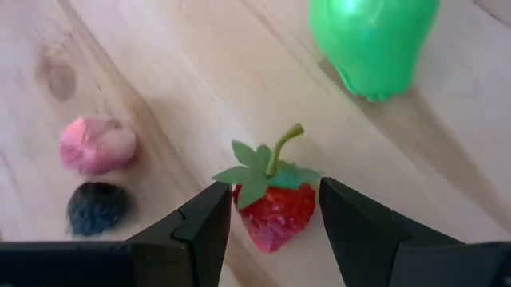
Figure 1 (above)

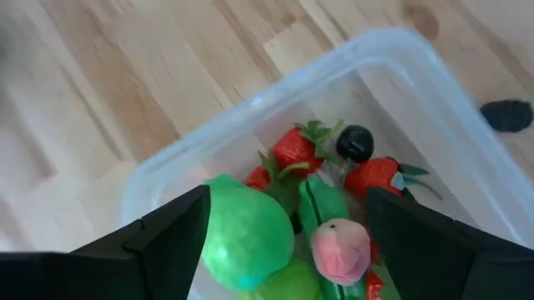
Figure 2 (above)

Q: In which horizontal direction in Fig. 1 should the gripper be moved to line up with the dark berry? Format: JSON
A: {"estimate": "left"}
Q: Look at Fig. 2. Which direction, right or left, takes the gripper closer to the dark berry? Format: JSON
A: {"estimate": "right"}
